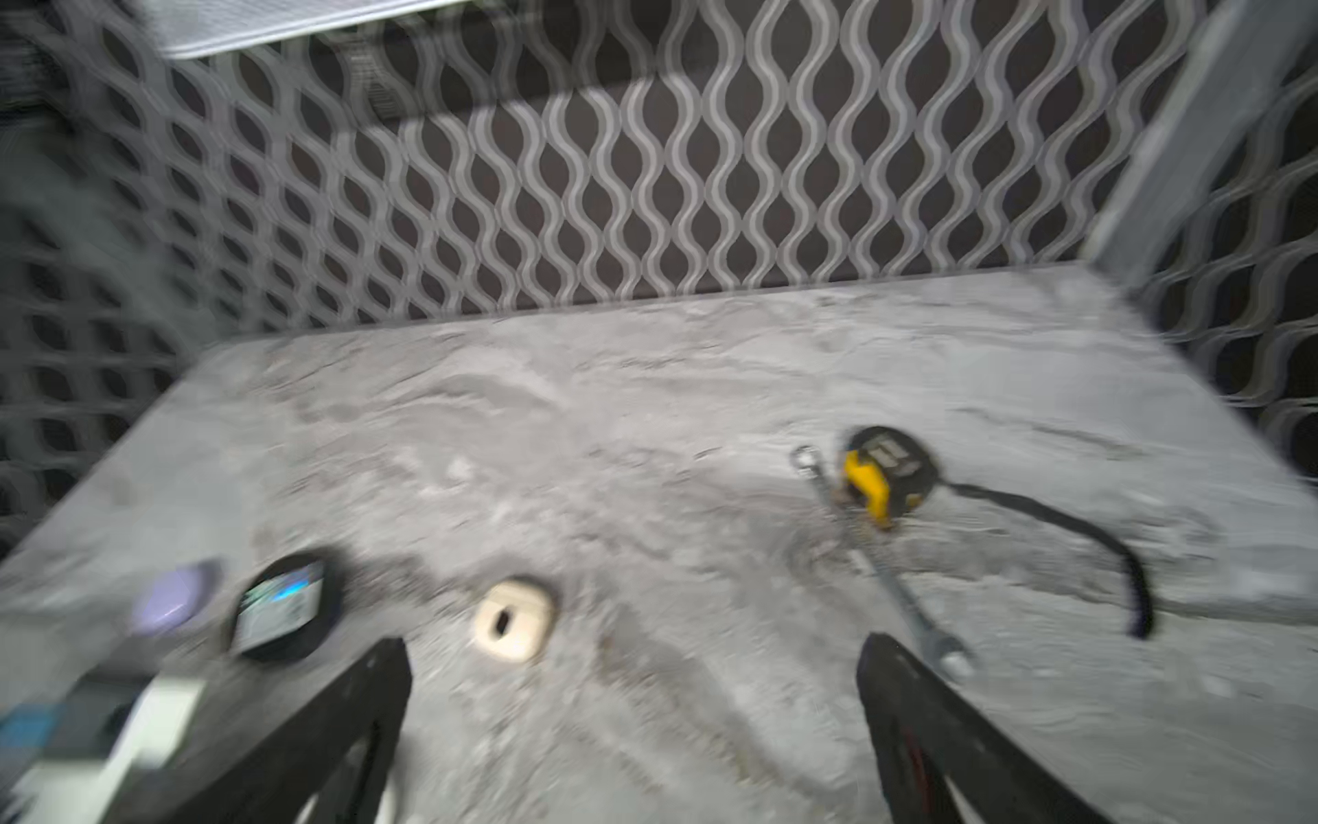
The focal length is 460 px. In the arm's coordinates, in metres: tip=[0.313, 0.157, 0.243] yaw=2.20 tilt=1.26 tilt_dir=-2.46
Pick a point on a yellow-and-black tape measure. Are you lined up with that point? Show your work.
Yellow-and-black tape measure: at (883, 470)
Where the gripper would land, going straight down: (703, 815)
Offset right in the image ≈ 0.155 m
Offset up in the image ≈ 0.183 m
Image right, in the arm's axes = (cos(yaw), sin(yaw)) = (cos(2.20), sin(2.20)) = (-0.589, 0.808)
Image up, in the arm's axes = (-sin(yaw), cos(yaw)) = (-0.808, -0.589)
Move = offset right × image right + offset up × image up = 0.155 × (-0.589, 0.808) + 0.183 × (-0.808, -0.589) = (-0.239, 0.017) m
Target = tip + move = (0.313, 0.157) + (-0.239, 0.017) = (0.074, 0.174) m
Distance to move = √((-0.239)² + 0.017²) = 0.240 m
Lined up (within 0.02 m)? 0.240 ≥ 0.02, so no
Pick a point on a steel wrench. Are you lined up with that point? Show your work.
Steel wrench: at (883, 571)
Where the gripper would land, going straight down: (703, 815)
Offset right in the image ≈ 0.141 m
Offset up in the image ≈ 0.124 m
Image right, in the arm's axes = (cos(yaw), sin(yaw)) = (cos(2.20), sin(2.20)) = (-0.589, 0.808)
Image up, in the arm's axes = (-sin(yaw), cos(yaw)) = (-0.808, -0.589)
Move = offset right × image right + offset up × image up = 0.141 × (-0.589, 0.808) + 0.124 × (-0.808, -0.589) = (-0.183, 0.041) m
Target = tip + move = (0.313, 0.157) + (-0.183, 0.041) = (0.130, 0.198) m
Distance to move = √((-0.183)² + 0.041²) = 0.188 m
Lined up (within 0.02 m)? 0.188 ≥ 0.02, so no
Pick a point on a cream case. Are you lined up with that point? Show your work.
Cream case: at (514, 619)
Where the gripper would land, going straight down: (703, 815)
Offset right in the image ≈ -0.121 m
Offset up in the image ≈ 0.098 m
Image right, in the arm's axes = (cos(yaw), sin(yaw)) = (cos(2.20), sin(2.20)) = (-0.589, 0.808)
Image up, in the arm's axes = (-sin(yaw), cos(yaw)) = (-0.808, -0.589)
Move = offset right × image right + offset up × image up = -0.121 × (-0.589, 0.808) + 0.098 × (-0.808, -0.589) = (-0.008, -0.155) m
Target = tip + move = (0.313, 0.157) + (-0.008, -0.155) = (0.305, 0.002) m
Distance to move = √((-0.008)² + (-0.155)²) = 0.155 m
Lined up (within 0.02 m)? 0.155 ≥ 0.02, so no
